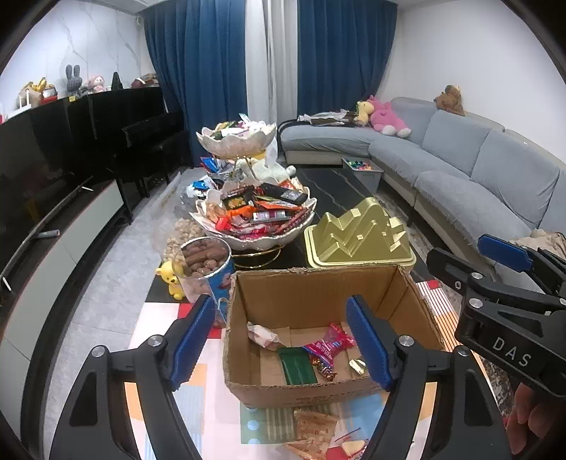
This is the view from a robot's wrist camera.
Judging from the image, how far is the green packet near 296,364 from the red candy bag near 329,345, in cm? Reply in plain English. Answer: ~5.8 cm
depth of the cardboard box near 329,301
Answer in cm. Reply in plain English. Answer: 31.2 cm from the camera.
Please verify whether the lens is less than 56 cm from the pale wrapped sweet near 262,334. (Y/N) Answer: Y
